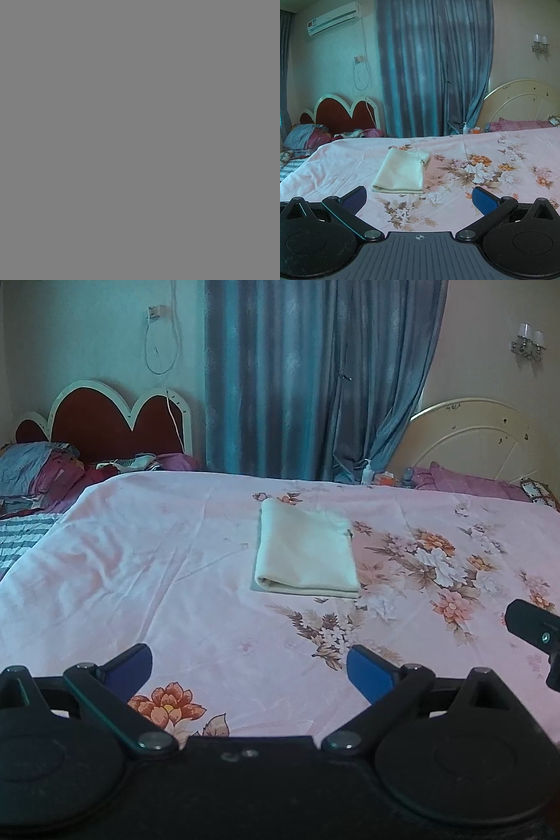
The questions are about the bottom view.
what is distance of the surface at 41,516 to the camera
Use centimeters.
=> Its depth is about 131 cm.
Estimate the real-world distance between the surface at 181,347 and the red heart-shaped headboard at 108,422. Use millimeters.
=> About 672 mm apart.
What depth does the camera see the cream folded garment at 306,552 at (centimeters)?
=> Somewhere near 59 cm.
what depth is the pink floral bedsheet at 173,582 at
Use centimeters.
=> 53 cm or so.
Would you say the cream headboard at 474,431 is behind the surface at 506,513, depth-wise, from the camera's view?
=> yes
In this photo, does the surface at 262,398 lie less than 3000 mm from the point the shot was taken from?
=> yes
